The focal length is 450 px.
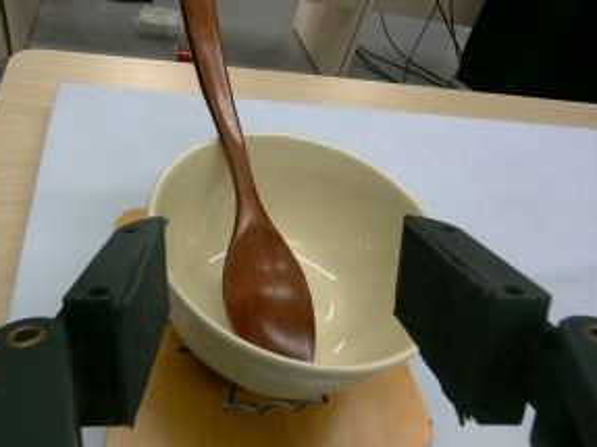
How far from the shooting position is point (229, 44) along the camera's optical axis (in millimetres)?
1934

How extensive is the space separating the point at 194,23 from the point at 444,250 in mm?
165

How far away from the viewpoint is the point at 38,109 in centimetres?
31.6

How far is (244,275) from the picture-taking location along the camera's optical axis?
0.189 metres

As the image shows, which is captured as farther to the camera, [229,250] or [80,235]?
[80,235]

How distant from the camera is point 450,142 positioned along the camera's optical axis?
0.402 metres

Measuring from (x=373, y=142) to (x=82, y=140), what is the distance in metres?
0.219

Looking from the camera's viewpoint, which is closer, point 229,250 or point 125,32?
point 229,250

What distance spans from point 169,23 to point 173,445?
192.4 cm

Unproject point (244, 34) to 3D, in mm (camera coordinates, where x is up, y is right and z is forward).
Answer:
(871, -252, 2043)

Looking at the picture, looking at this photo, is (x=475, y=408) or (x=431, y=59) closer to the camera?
(x=475, y=408)

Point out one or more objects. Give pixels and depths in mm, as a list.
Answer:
- wooden coaster (273, 425): 188 mm
- cream bowl (348, 206): 229 mm

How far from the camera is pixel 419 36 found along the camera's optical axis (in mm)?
2410

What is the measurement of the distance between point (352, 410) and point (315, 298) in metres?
0.054

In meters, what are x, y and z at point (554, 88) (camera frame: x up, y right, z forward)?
(0.434, 0.812, 1.533)

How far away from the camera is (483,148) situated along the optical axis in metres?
0.411

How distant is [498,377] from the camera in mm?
78

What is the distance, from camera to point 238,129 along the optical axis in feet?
0.664
